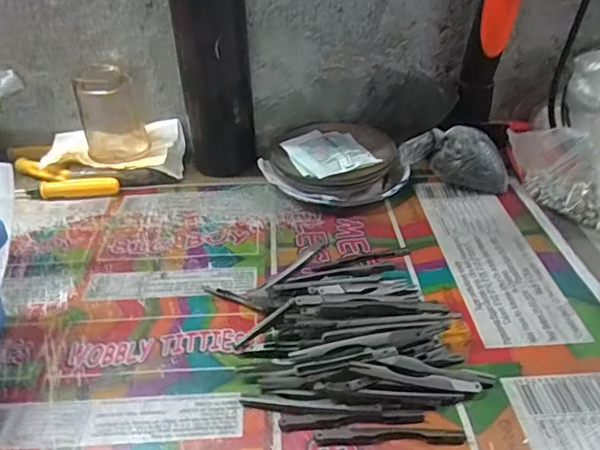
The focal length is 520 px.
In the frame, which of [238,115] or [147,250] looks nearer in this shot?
[147,250]

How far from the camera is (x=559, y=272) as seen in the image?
39.1 centimetres

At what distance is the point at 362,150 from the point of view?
0.49 metres

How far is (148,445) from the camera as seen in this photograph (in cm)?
27.9

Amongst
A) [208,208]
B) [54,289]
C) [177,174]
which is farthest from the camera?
[177,174]

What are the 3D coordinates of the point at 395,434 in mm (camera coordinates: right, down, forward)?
(51, 113, 280)

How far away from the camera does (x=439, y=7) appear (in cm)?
51.1

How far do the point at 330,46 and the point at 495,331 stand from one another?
1.064 ft

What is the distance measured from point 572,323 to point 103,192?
40.5cm

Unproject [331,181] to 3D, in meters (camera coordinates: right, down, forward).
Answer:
(0.028, -0.039, 0.459)

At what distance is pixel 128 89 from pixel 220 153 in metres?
0.11

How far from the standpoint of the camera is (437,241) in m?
0.42

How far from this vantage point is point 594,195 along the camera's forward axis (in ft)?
1.42

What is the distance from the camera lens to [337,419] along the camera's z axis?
28.5 centimetres

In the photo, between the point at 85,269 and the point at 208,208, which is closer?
the point at 85,269

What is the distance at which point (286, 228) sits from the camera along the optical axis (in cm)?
44.3

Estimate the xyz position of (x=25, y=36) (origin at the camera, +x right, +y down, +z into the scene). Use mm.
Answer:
(-262, -180, 496)

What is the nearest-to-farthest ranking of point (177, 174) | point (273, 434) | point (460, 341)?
point (273, 434)
point (460, 341)
point (177, 174)

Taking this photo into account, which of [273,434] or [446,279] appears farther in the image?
[446,279]

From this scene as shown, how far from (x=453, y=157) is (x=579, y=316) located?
176 mm

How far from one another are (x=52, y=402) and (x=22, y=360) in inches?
1.77

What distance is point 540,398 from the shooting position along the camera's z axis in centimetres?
29.9
